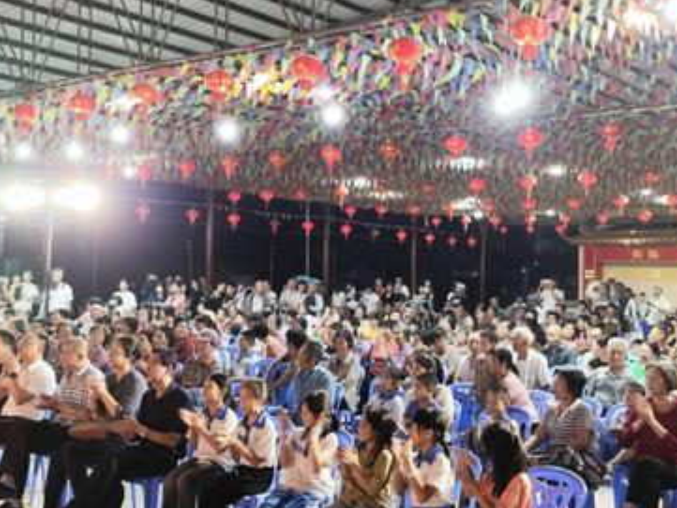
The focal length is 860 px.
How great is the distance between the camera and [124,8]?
10054 millimetres

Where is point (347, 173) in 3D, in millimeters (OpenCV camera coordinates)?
(196, -1675, 17813)

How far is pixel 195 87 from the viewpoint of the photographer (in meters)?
11.0

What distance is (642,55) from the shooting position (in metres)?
10.4

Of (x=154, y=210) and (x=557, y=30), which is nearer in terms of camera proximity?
(x=557, y=30)

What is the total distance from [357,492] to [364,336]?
5739 millimetres

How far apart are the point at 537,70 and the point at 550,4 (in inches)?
160

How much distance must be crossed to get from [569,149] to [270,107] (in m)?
5.67

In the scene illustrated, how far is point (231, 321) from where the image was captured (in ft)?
36.1

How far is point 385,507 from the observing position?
12.6 ft

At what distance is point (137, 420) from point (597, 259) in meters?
23.1

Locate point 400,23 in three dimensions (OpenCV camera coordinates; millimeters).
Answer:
(461, -1715, 6373)

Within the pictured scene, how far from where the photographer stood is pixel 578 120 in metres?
12.9

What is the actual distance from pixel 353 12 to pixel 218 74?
4.50 metres

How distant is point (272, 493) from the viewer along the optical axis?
4283 mm

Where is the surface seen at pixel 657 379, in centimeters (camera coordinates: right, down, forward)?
(171, 67, 458)

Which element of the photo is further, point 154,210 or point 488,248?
point 488,248

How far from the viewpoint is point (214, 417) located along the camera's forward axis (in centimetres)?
463

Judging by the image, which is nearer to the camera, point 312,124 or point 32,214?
point 312,124

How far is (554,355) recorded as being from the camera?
7.84 metres

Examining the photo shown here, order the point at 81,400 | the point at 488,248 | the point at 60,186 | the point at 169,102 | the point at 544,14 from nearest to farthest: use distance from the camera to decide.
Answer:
the point at 81,400
the point at 544,14
the point at 169,102
the point at 60,186
the point at 488,248

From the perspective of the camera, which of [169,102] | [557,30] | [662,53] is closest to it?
[557,30]

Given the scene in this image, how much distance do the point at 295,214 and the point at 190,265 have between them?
3.60 meters
